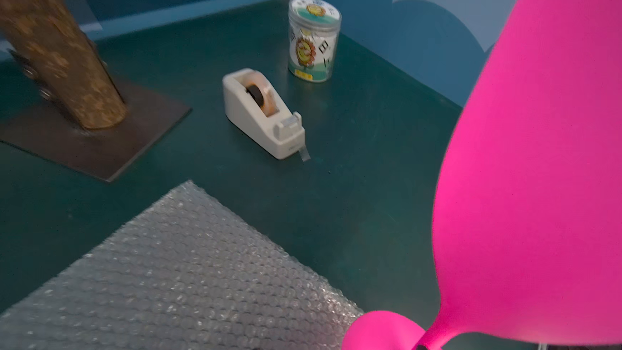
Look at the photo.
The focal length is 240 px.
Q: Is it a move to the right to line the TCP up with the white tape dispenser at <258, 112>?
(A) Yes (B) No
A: B
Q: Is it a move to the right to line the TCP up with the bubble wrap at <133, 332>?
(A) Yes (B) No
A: B
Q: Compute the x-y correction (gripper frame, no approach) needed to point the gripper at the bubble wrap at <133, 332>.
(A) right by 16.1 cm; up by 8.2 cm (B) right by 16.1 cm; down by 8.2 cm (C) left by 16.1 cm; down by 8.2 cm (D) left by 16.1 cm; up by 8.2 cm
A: C
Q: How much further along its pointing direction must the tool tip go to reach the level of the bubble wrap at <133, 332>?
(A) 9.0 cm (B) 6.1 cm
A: B
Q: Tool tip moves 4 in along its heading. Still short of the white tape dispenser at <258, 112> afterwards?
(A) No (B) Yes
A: B
